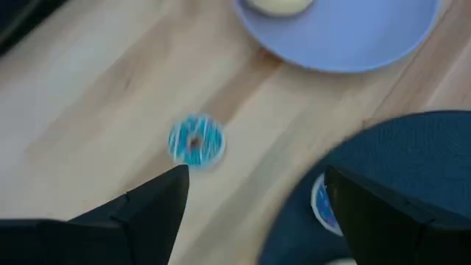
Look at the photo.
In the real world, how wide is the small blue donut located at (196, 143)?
5.0 cm
